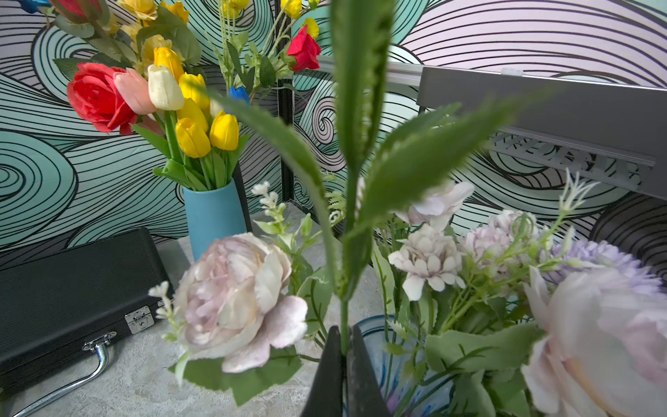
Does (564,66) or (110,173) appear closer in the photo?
(564,66)

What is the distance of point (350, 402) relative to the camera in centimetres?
6.1

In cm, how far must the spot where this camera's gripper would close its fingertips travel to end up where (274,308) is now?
3.5

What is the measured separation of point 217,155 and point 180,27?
0.282m

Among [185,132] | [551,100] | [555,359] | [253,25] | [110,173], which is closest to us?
[555,359]

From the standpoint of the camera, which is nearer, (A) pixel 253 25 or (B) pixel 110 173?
(B) pixel 110 173

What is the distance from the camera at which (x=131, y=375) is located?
329mm

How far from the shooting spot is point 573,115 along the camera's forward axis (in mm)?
178

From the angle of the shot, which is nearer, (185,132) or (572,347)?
(572,347)

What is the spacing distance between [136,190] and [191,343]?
591 millimetres

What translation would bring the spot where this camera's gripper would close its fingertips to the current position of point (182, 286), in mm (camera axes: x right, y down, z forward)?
(-70, -17, 8)

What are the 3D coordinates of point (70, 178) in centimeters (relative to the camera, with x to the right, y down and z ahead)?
(-51.4, -5.0, 44.5)

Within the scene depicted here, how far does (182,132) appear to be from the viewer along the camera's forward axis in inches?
10.44

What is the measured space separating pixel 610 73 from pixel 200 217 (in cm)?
54.3

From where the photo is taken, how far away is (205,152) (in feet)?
0.950

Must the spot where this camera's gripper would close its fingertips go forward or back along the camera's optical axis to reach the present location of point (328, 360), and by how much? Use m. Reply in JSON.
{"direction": "back", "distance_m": 0.021}

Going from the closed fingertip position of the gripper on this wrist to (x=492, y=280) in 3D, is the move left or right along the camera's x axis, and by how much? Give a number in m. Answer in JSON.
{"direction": "right", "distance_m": 0.084}

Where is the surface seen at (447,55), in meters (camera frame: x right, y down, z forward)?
(0.171, -0.223, 0.371)

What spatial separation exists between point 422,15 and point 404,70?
0.257 feet

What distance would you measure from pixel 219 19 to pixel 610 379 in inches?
26.89

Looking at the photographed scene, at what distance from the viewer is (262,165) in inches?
27.95

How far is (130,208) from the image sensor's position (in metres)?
0.526

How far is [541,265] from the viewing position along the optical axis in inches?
4.46

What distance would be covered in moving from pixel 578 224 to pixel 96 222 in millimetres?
859

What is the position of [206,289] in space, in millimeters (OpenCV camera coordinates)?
(-56, 33, 99)

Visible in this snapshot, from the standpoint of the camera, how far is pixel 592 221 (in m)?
0.307

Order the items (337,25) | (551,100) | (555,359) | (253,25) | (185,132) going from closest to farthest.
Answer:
1. (337,25)
2. (555,359)
3. (551,100)
4. (185,132)
5. (253,25)
